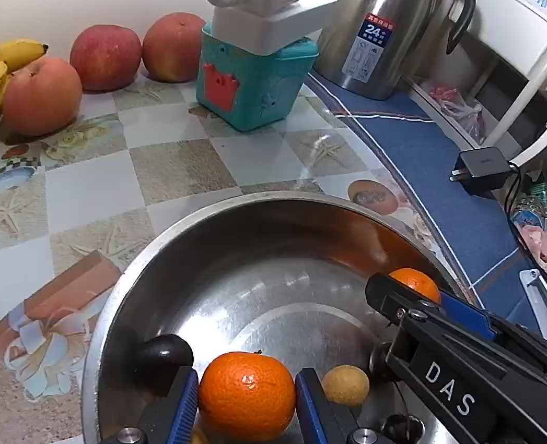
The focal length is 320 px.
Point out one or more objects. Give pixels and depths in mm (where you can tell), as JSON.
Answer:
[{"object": "black charger", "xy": [480, 168], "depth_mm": 322}, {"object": "orange mandarin", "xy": [247, 393], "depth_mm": 99}, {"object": "steel bowl", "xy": [237, 247], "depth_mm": 182}, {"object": "teal box", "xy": [255, 80], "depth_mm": 232}, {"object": "steel kettle", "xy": [388, 12]}]

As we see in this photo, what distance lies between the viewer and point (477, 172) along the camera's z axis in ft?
1.05

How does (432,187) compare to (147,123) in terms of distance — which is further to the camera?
(432,187)

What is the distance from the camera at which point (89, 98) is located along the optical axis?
0.860ft

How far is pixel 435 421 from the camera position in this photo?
6.25 inches

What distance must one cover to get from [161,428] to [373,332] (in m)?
0.15

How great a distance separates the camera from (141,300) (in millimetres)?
136

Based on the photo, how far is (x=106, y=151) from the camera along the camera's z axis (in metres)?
0.22

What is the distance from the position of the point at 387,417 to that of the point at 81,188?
24.3cm

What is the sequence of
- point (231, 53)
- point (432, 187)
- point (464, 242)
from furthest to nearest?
point (432, 187), point (464, 242), point (231, 53)

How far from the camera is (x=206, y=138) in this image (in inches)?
10.07

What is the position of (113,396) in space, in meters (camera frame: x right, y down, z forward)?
(-0.067, 0.071, 0.107)

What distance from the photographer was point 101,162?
0.692ft

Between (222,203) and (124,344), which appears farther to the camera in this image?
(222,203)

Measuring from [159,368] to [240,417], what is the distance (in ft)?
0.15

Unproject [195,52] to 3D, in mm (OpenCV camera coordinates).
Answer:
(-71, -173, 282)

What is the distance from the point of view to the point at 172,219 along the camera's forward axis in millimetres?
196

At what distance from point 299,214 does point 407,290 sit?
82 mm
